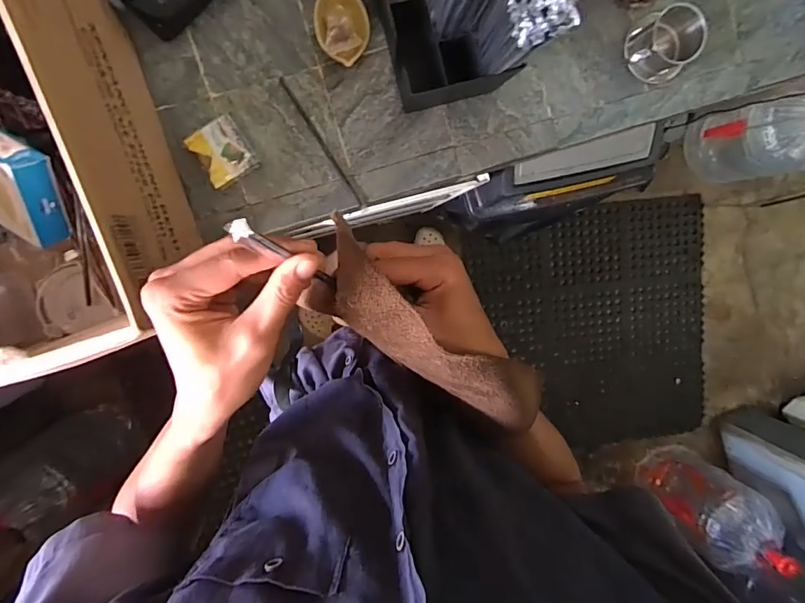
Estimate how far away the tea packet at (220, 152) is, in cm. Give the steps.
Opposite edges: (204, 125), (239, 177)
Real span ~ 8.2 cm
Span in the image = sqrt((239 - 204)**2 + (177 - 125)**2) = 63 px
Focal length ~ 440 px
Distance from the camera = focal length * real span / span in the image = 440 * 8.2 / 63 = 57.3 cm
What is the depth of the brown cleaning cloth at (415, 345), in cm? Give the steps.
Opposite edges: (327, 265), (539, 391)
Real span ~ 19.0 cm
Span in the image = sqrt((539 - 327)**2 + (391 - 265)**2) = 247 px
Distance from the camera = focal length * real span / span in the image = 440 * 19.0 / 247 = 33.8 cm
